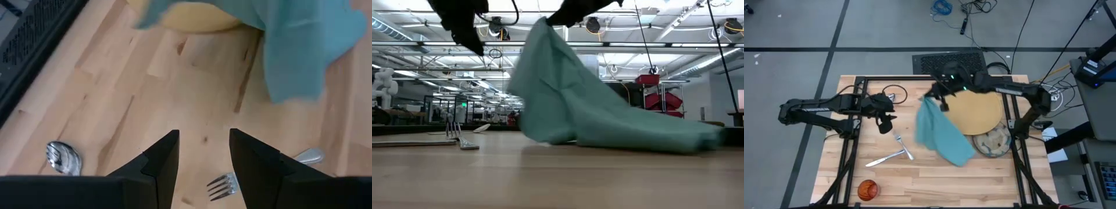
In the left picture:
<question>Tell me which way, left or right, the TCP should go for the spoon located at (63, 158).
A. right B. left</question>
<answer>B</answer>
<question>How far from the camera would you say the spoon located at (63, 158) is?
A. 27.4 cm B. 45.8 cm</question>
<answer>A</answer>
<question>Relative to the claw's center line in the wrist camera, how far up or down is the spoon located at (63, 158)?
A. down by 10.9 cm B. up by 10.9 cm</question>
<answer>A</answer>
